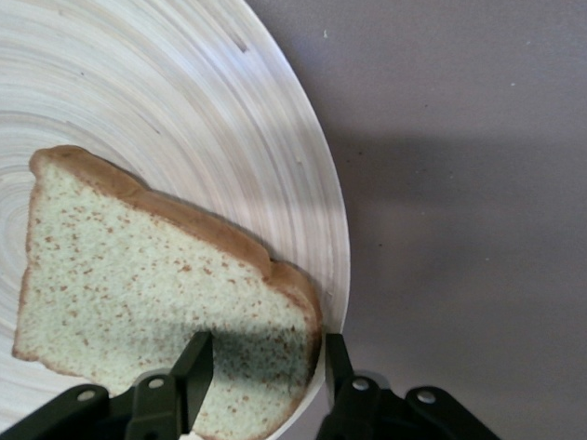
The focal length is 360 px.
The segment joining point [139, 259] and the plate at [180, 108] has a length of 6.7 cm.
In camera coordinates, the plate at [180, 108] has a depth of 14.4 cm.
distance from point [437, 13] to the bread at [134, 275] is roughly 16.9 cm
The camera sees point [466, 311] at a depth of 18.9 cm.
The camera sees point [511, 69] at a depth of 15.0 cm.
Out of the bread at [134, 275] and point [502, 382], the one further from the camera is point [502, 382].
